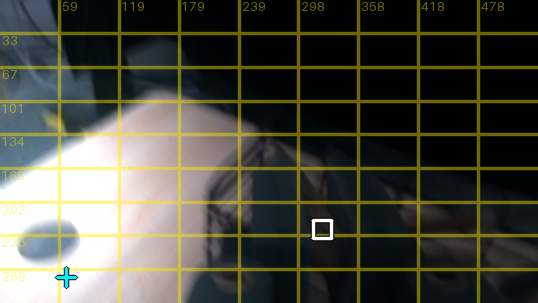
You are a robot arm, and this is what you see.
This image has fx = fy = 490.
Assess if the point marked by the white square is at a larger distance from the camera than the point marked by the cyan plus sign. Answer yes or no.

no

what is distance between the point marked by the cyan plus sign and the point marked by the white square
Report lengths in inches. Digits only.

13.6

